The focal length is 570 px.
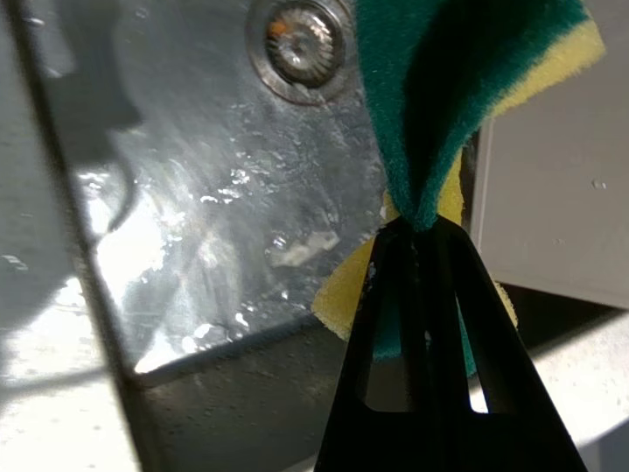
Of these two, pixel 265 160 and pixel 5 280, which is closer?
pixel 5 280

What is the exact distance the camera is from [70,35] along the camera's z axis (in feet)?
1.581

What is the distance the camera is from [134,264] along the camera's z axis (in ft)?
1.680

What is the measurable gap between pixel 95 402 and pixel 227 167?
29.5cm

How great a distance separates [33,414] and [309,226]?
34.1 cm

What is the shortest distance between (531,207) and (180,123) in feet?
1.061

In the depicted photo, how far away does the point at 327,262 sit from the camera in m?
0.590

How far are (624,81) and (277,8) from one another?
358 millimetres

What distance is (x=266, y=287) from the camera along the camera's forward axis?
56.2 cm

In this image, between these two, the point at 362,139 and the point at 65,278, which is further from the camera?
the point at 362,139

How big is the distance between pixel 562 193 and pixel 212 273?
1.075ft

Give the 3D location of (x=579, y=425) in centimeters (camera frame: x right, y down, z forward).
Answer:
(22.2, 15.9, 45.3)

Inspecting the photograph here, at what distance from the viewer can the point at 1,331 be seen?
0.901 feet

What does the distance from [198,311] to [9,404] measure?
26.2cm

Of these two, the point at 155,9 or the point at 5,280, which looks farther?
the point at 155,9

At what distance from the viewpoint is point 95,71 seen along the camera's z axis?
492 mm

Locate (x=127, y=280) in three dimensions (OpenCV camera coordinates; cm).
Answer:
(-16.0, 3.9, 50.9)

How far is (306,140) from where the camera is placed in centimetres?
58.4

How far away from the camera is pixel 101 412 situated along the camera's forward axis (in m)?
0.295

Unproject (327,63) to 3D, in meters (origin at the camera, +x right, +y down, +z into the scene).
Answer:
(0.014, -0.176, 0.593)

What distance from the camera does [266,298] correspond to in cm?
56.1
